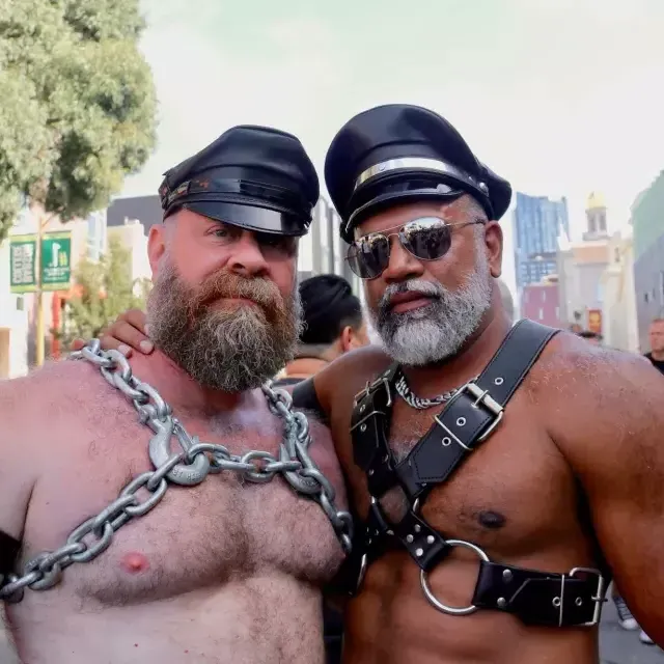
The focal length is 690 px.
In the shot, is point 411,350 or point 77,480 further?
point 411,350

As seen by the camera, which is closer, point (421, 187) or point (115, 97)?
point (421, 187)

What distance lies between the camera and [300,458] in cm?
211

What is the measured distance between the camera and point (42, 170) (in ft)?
30.3

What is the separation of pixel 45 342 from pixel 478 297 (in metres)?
21.5

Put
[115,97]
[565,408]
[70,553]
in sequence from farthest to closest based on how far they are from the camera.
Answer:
[115,97] → [565,408] → [70,553]

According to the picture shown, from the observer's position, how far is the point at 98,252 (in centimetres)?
2359

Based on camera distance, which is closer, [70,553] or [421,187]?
[70,553]

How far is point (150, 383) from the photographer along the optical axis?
2115 millimetres

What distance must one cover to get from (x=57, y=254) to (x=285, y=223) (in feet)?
45.3

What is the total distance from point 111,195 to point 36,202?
1076 mm

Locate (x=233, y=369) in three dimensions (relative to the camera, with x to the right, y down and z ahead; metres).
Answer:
(-0.30, 0.11, 2.10)

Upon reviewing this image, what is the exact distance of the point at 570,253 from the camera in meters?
60.1

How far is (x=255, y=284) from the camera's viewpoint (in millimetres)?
2104

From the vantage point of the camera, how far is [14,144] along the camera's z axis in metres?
8.61

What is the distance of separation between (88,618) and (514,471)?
3.82 feet

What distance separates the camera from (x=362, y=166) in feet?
7.57

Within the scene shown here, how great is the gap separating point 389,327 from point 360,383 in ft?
1.28

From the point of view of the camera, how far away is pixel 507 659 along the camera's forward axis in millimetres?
1898

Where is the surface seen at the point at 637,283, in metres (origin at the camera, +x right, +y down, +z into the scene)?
(12.55, -1.98, 28.50)

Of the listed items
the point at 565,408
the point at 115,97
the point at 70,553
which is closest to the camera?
the point at 70,553

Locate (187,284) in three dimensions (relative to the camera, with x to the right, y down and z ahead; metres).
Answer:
(-0.44, -0.14, 2.11)

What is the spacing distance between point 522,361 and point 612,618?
4694 mm
